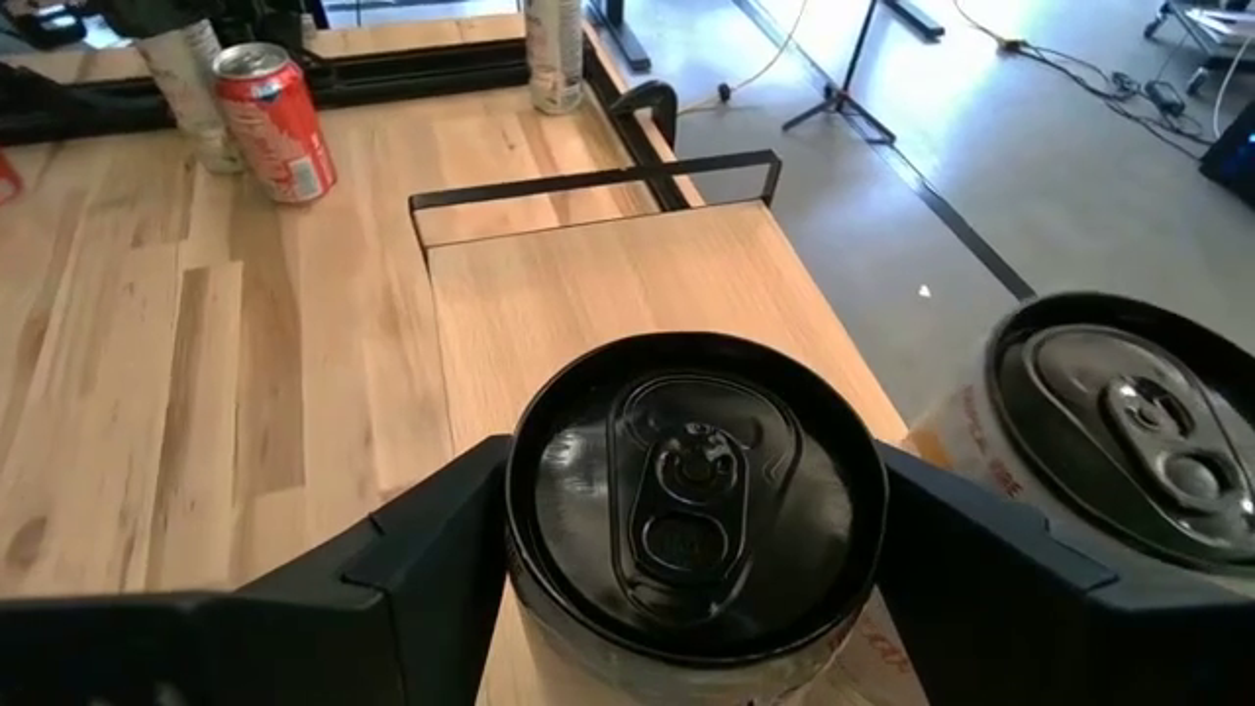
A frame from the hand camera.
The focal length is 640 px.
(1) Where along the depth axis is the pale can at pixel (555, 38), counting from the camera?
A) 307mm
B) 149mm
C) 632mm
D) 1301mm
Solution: C
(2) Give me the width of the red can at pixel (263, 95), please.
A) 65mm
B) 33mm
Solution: A
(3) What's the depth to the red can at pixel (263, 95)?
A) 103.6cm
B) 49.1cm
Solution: B
